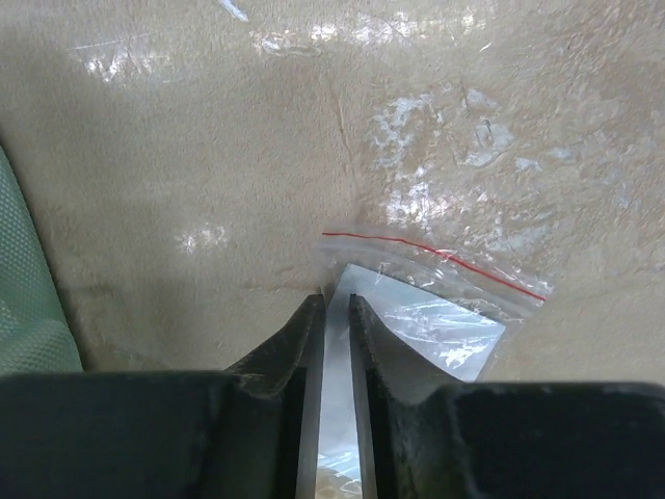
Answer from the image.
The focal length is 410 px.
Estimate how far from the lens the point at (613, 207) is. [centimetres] The point at (613, 207) sits about 14.5 cm away.
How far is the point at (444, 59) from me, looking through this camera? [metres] Estimated at 0.124 m.
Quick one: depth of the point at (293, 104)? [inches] Estimated at 5.0 in.
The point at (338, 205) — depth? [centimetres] That's 14.0 cm.
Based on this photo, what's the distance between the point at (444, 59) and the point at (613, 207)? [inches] 3.2 in or so.
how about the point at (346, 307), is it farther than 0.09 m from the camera yes
